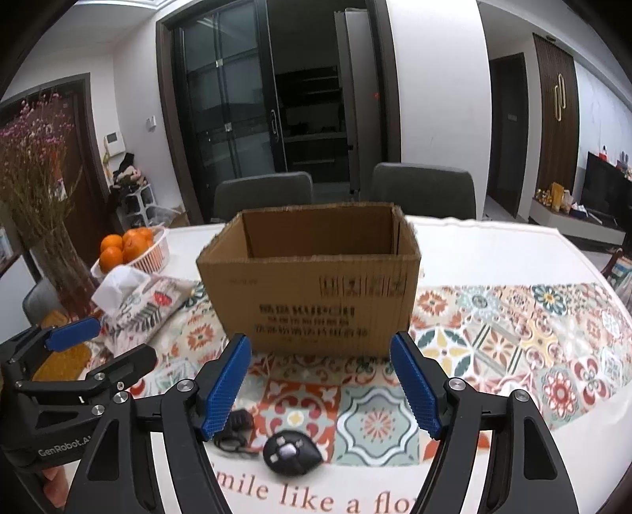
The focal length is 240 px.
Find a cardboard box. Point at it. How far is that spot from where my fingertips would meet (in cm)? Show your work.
Where the fingertips would meet: pixel (321, 339), depth ≈ 12.9 cm
Cardboard box: pixel (308, 279), depth ≈ 22.2 cm
Ahead = object depth - fingertip depth = 22.2 - 12.9 = 9.3 cm
Right of the fingertips ≈ -1.1 cm
Down from the fingertips ≈ -3.0 cm
Distance = √(ahead² + right² + down²) = √(9.3² + (-1.1)² + (-3.0)²) = 9.8 cm
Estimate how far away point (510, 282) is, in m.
0.369
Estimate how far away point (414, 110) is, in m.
1.053
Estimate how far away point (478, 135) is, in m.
1.041
